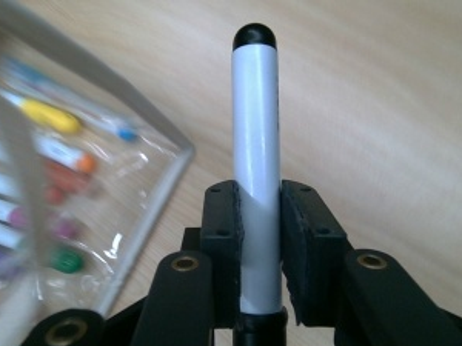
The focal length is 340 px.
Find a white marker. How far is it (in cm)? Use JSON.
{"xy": [254, 48], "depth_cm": 10.6}
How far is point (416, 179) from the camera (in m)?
0.235
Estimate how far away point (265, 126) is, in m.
0.105
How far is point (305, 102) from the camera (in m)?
0.256
